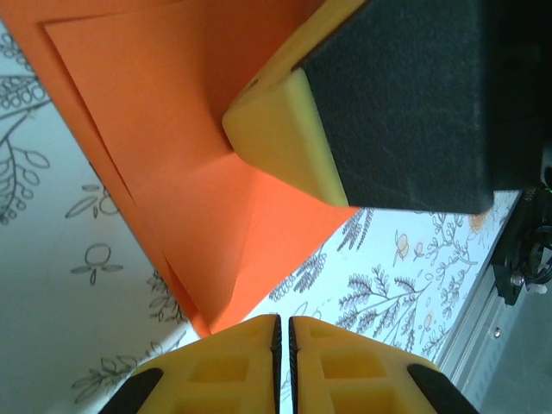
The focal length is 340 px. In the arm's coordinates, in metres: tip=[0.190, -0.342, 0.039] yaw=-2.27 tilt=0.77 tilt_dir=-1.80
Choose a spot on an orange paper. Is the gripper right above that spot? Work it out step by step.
Orange paper: at (173, 155)
Where the gripper would land: (235, 303)
Offset right in the image ~ -0.020 m
Offset up in the image ~ 0.049 m
Image right, in the arm's axes = (cos(yaw), sin(yaw)) = (cos(-2.27), sin(-2.27)) = (-0.644, -0.765)
Image up, in the arm's axes = (-sin(yaw), cos(yaw)) = (0.765, -0.644)
Move = offset right * image right + offset up * image up = -0.020 * (-0.644, -0.765) + 0.049 * (0.765, -0.644) = (0.050, -0.016) m
Goal = tip + move = (0.190, -0.342) + (0.050, -0.016) = (0.240, -0.358) m
Length of the move = sqrt(0.050**2 + (-0.016)**2) = 0.052 m
Lined up (within 0.02 m)? 0.052 >= 0.02, so no
